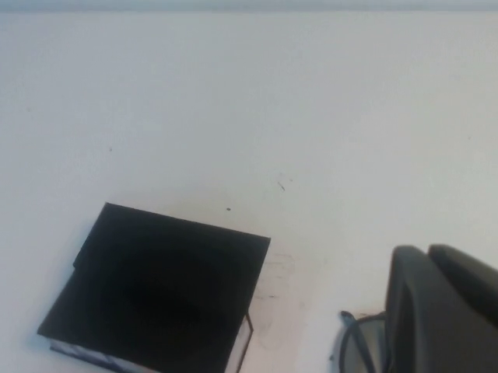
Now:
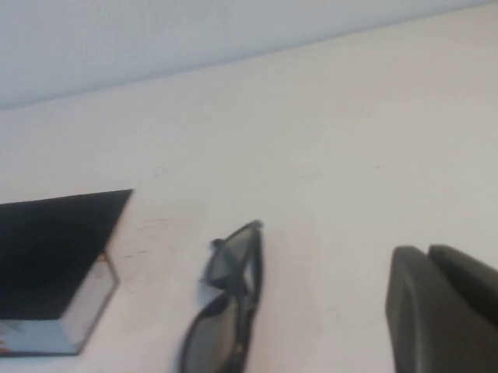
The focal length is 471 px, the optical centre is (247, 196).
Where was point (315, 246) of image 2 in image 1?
hidden
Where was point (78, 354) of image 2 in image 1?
out of view
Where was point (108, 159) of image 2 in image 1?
[233, 143]
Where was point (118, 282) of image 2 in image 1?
[252, 332]
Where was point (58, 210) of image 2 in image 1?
[201, 245]
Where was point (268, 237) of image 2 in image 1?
hidden
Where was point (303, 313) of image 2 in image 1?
out of view
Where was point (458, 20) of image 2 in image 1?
out of view
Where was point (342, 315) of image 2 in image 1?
out of view
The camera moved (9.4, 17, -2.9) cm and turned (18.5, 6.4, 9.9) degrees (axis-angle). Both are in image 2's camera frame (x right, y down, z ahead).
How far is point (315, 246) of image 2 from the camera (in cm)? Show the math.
Match in image 1: hidden, so can't triangulate
Depth ≈ 36.0 cm
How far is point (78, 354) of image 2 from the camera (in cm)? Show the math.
Match in image 1: out of view, so can't triangulate
Depth ≈ 31.9 cm
